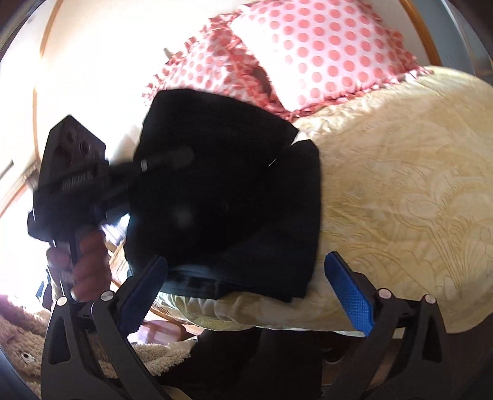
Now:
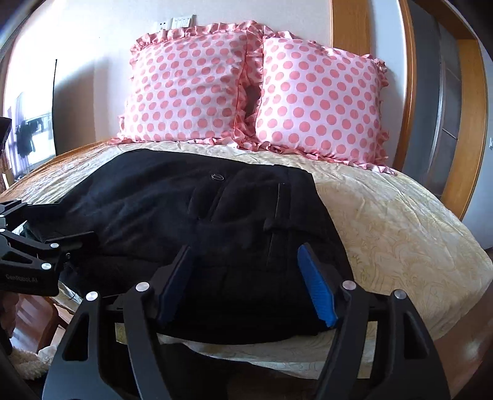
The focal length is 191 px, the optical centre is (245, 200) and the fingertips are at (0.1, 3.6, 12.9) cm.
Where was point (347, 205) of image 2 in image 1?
[371, 145]
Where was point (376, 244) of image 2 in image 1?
[404, 184]
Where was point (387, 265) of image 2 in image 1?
[415, 212]
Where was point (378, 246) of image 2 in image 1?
[408, 186]
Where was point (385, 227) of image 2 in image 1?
[419, 154]
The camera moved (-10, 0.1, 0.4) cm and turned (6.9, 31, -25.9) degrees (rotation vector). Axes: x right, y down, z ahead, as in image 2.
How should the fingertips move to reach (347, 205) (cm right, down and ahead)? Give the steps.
In image 1: (371, 145)
Lens distortion: too large to triangulate
Depth ≈ 24.8 cm
Right of the camera ≈ 14.7 cm
Down from the camera ≈ 0.7 cm
From the fingertips = (right, down, depth) − fingertips = (14.7, 0.7, 24.8) − (0.1, 3.6, 12.9) = (14.6, -2.9, 11.9) cm
Between the fingers? no
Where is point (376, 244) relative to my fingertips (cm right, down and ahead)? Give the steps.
In image 1: (404, 184)
Lens distortion: large, but it mostly cancels out here
Without the rotation = (404, 184) rotated by (-6.9, -31, 25.9) degrees = (267, 244)
Disparity in x = 267 − 376 = -109 px
Pixels from centre = 267 − 245 = 22 px
Depth = (focal length × move right − pixels from centre × move ahead) ÷ disparity = (191 × (-10) − 22 × 0.4) ÷ (-109) = (-1910 − 8.8) ÷ (-109) = -1918.8 ÷ (-109) = 17.6 cm
Right of the camera ≈ 14.8 cm
Down from the camera ≈ 4.9 cm
From the fingertips = (right, down, depth) − fingertips = (14.8, 4.9, 17.6) − (0.1, 3.6, 12.9) = (14.7, 1.3, 4.7) cm
Between the fingers? no
